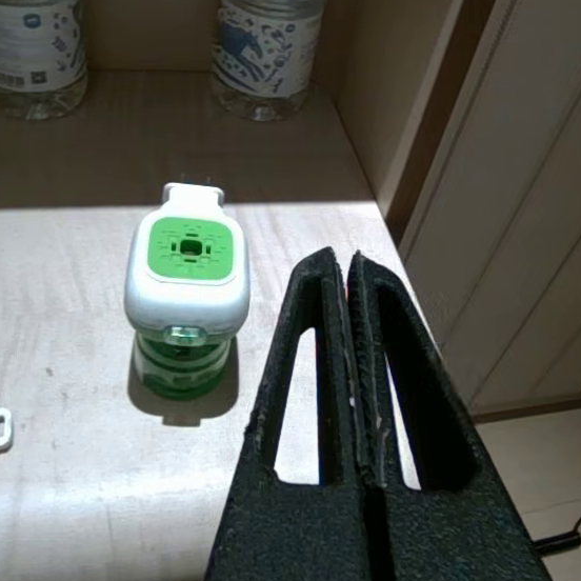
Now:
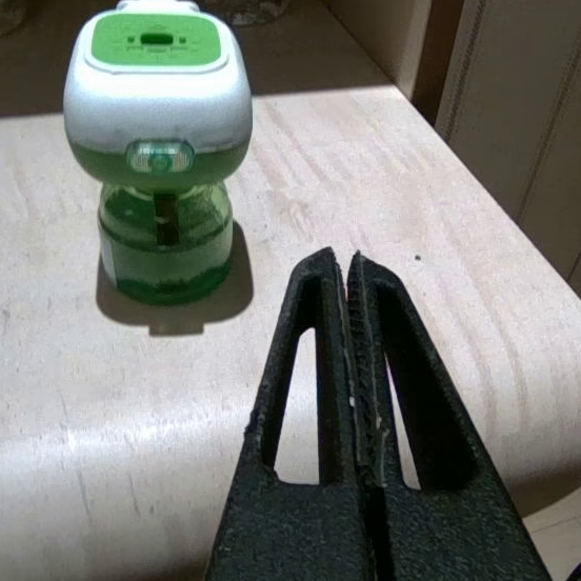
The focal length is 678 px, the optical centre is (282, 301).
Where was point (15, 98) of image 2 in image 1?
[73, 185]
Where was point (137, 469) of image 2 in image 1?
[146, 522]
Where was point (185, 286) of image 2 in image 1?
[191, 390]
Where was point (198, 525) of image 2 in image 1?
[181, 560]
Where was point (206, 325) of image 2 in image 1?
[202, 420]
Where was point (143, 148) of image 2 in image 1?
[175, 331]
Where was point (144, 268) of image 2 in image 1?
[164, 379]
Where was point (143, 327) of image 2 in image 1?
[159, 417]
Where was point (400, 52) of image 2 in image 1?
[383, 178]
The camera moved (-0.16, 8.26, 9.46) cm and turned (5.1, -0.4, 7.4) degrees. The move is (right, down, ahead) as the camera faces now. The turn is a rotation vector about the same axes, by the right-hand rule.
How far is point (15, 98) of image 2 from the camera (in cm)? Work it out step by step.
Match in image 1: (73, 185)
Lens distortion: small
Corrected for the turn = (73, 185) rotated by (-5.1, 0.4, -7.4) degrees = (71, 273)
Shift in y = 273 - 98 = 175 px
Pixels from centre = 273 - 301 = -28 px
Depth = (focal length × move down - pixels from centre × move ahead) / shift = (678 × 8.26 - (-28) × 9.46) / 175 = (5600.28 - (-264.88)) / 175 = 5865.16 / 175 = 33.5 cm
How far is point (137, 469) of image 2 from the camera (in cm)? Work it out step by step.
Match in image 1: (146, 522)
Lens distortion: small
Corrected for the turn = (146, 522) rotated by (-5.1, 0.4, -7.4) degrees = (181, 607)
Shift in y = 607 - 469 = 138 px
Pixels from centre = 607 - 301 = 306 px
Depth = (focal length × move down - pixels from centre × move ahead) / shift = (678 × 8.26 - 306 × 9.46) / 138 = (5600.28 - 2894.76) / 138 = 2705.52 / 138 = 19.6 cm
